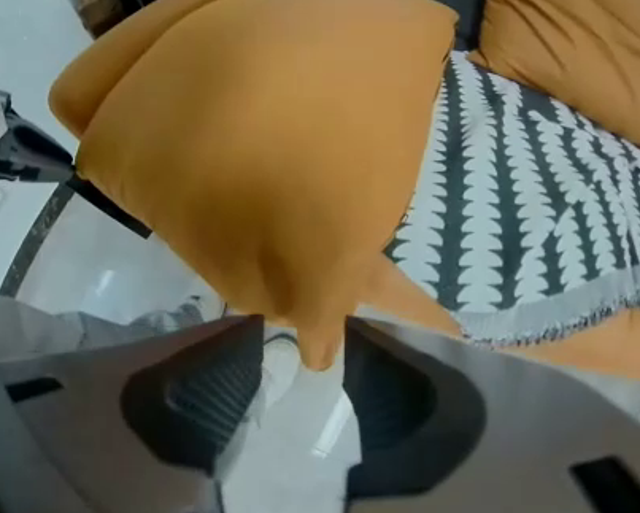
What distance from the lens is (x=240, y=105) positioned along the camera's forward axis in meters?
0.149

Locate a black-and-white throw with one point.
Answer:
[551,208]

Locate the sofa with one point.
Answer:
(583,366)

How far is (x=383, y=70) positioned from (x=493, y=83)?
28.1 centimetres

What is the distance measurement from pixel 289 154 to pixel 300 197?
3.1 centimetres

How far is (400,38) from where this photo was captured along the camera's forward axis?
0.574 ft

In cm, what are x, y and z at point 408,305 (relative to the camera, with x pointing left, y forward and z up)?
(-8.3, 22.5, -4.8)

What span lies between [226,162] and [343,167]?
0.082m

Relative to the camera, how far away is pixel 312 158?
14.9 centimetres

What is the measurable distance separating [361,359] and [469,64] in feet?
1.625

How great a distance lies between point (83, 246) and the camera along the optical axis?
598 mm

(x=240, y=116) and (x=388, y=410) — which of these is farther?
(x=240, y=116)

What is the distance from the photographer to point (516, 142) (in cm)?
23.8

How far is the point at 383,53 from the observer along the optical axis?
16.7 cm

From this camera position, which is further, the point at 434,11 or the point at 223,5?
the point at 434,11

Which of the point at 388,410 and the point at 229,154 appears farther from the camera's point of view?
the point at 229,154

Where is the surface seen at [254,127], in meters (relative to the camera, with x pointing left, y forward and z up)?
(0.046, 0.148, 0.090)

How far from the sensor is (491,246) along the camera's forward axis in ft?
0.718

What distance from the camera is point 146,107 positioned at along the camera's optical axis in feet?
0.533

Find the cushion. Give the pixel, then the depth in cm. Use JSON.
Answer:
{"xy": [266, 145], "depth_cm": 14.8}
